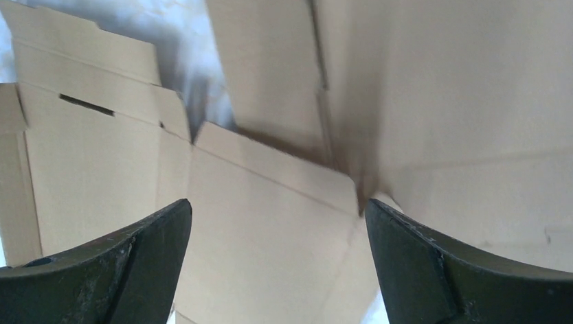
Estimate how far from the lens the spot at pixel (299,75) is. It's about 17.8 cm away.
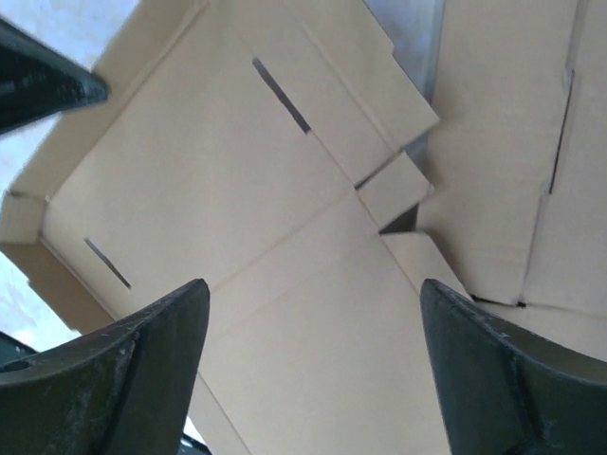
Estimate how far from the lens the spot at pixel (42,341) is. It's about 38.9 cm away.
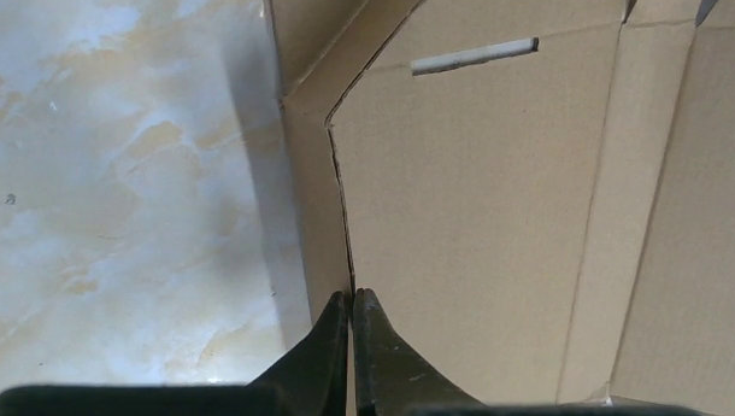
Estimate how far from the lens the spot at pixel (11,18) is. It's about 10.9 cm away.
